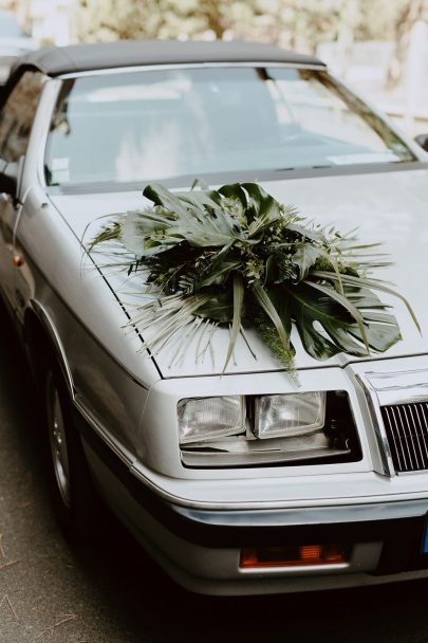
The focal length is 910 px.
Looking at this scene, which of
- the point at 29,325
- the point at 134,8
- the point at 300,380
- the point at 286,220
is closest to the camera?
the point at 300,380

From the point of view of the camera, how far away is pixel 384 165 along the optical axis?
3.92 meters

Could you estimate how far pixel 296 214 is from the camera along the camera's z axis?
2.92m

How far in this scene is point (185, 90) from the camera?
4121mm

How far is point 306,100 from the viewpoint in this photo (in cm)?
439

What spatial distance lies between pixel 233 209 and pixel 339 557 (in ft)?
3.70

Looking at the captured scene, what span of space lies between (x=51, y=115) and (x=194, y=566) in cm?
229

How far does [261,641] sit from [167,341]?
957 mm

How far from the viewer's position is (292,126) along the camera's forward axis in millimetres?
4375

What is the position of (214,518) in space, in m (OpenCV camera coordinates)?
(0.00, 0.47, 2.15)

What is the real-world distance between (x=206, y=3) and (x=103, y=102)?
16.1m

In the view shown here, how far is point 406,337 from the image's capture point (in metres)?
2.39

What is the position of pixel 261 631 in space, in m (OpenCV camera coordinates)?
(0.14, 0.92, 2.68)

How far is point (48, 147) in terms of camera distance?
373 cm

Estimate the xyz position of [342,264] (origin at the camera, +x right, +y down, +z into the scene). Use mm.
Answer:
(371, -163, 2613)

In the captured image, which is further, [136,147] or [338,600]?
[136,147]

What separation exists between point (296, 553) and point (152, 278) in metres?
0.90

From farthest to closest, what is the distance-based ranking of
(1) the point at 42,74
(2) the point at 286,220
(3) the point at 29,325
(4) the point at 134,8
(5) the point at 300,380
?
(4) the point at 134,8 → (1) the point at 42,74 → (3) the point at 29,325 → (2) the point at 286,220 → (5) the point at 300,380

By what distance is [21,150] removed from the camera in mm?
3988

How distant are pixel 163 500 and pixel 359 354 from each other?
62 centimetres

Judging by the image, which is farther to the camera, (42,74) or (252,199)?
(42,74)

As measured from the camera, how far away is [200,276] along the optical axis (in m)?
2.56

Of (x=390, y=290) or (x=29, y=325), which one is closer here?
(x=390, y=290)
